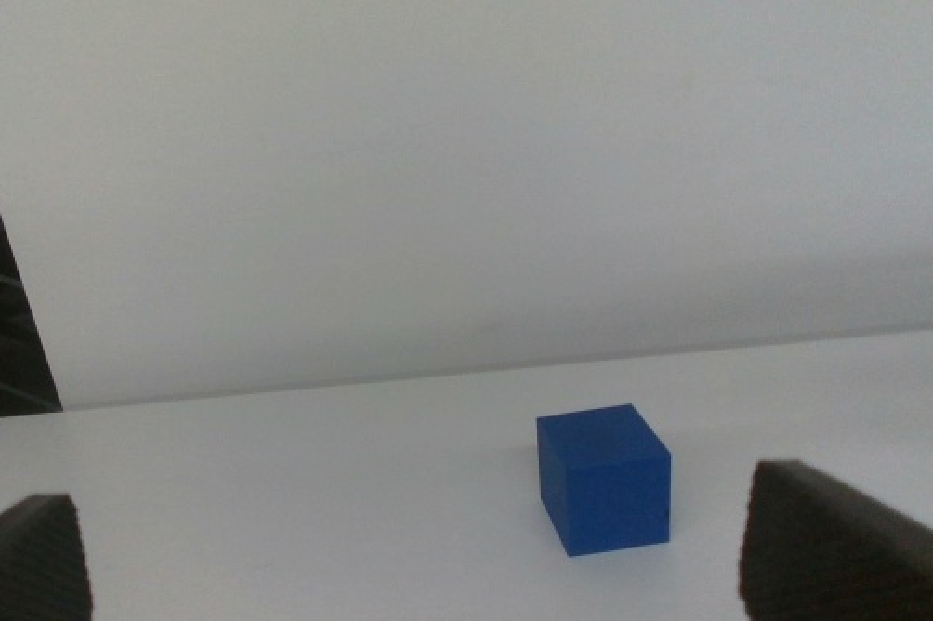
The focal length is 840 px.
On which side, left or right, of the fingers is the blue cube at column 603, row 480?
right
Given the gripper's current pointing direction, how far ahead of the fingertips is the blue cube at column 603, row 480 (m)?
0.236 metres
